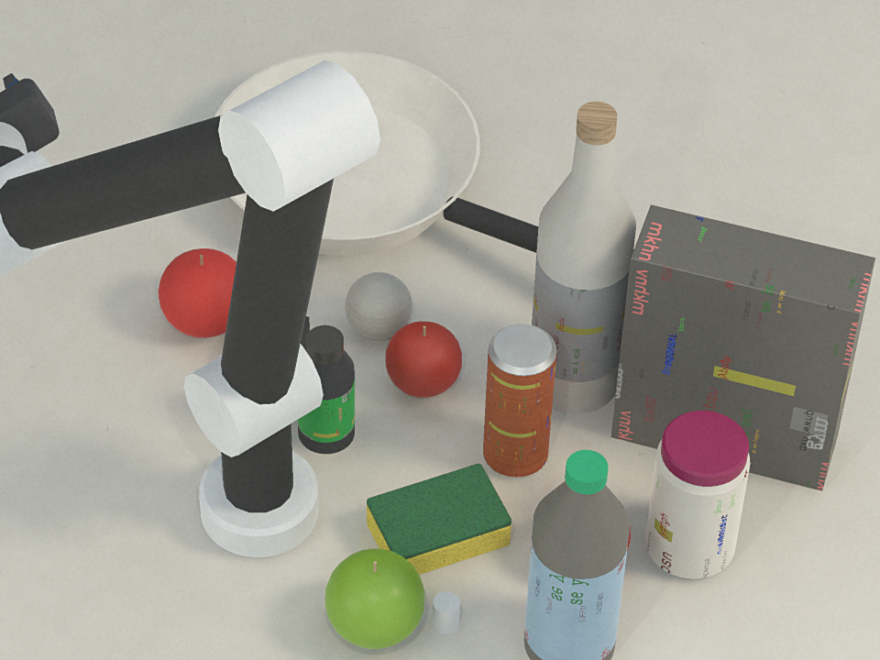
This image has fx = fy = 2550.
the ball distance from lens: 2.11 meters.
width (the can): 0.05 meters.
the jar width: 0.07 meters.
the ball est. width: 0.06 meters.
